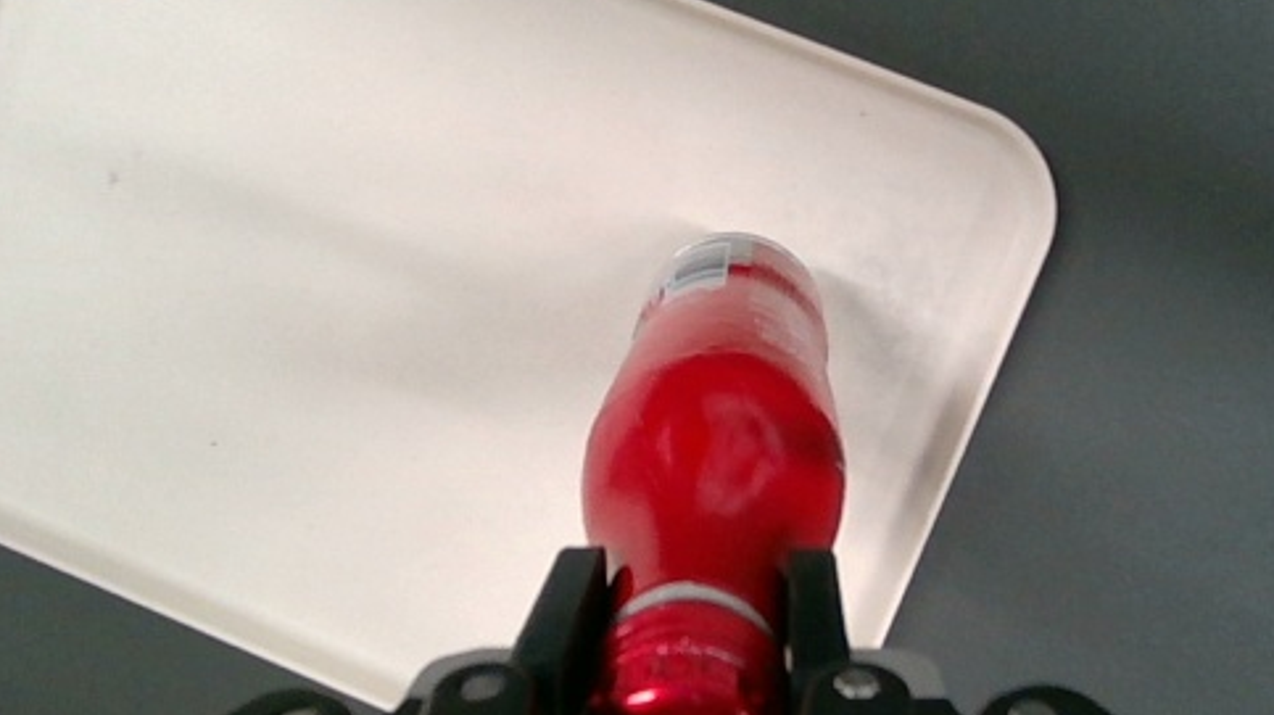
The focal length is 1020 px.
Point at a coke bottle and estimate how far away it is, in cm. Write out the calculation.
Position in the image: (710, 463)
Endpoints: (593, 545), (830, 549)
Size in the image = √((830 - 593)² + (549 - 545)²) = 237 px
True size ≈ 3.7 cm
Distance = focal length × true size / size in the image = 1020 × 3.7 / 237 = 15.9 cm
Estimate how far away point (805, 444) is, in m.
0.170
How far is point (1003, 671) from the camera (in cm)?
35.2
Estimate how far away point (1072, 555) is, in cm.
34.7
